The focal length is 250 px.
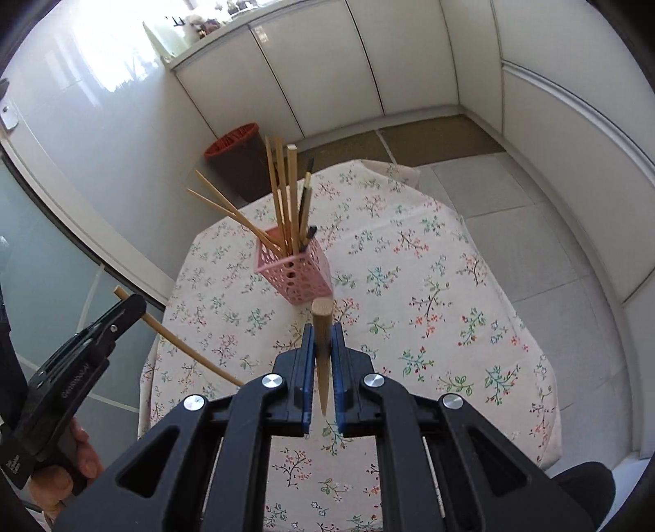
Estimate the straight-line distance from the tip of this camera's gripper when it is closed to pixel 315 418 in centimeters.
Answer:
20.9

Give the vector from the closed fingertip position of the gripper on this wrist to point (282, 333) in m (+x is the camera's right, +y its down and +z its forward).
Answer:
(-0.061, 0.057, 0.234)

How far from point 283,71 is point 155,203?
745 millimetres

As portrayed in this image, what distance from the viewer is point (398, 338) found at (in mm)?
300

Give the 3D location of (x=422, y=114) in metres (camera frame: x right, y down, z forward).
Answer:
(0.491, -0.775, 1.011)

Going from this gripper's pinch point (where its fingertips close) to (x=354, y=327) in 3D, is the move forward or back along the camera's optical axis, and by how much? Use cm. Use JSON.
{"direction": "forward", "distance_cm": 20.1}

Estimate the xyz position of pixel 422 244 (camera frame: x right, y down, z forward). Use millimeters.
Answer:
(150, -40, 363)

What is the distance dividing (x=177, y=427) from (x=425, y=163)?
1.020 m

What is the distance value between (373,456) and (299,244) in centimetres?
26.5

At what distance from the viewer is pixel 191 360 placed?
39.1 cm

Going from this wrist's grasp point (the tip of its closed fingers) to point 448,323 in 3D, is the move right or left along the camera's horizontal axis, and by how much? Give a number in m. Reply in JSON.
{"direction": "right", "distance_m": 0.156}

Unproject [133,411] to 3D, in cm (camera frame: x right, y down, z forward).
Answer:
(-40.3, 29.8, 35.8)

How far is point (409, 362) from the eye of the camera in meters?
0.278

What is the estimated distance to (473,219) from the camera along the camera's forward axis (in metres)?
0.654

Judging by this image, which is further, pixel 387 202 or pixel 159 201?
pixel 159 201

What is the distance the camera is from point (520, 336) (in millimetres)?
259

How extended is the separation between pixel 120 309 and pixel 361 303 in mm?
289

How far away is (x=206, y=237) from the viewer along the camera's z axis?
58.3cm

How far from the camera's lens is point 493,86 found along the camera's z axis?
1.875ft

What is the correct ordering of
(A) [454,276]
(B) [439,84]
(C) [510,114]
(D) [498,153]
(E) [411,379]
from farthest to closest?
(B) [439,84] > (D) [498,153] > (C) [510,114] > (A) [454,276] > (E) [411,379]

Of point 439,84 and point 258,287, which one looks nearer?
point 258,287

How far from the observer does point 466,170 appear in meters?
0.767

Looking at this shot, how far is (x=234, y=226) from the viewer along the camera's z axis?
551 millimetres

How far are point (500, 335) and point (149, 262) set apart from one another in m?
0.687

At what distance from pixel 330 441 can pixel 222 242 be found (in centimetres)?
46.0

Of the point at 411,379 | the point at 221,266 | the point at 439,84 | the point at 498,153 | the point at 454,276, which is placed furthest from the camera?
the point at 439,84
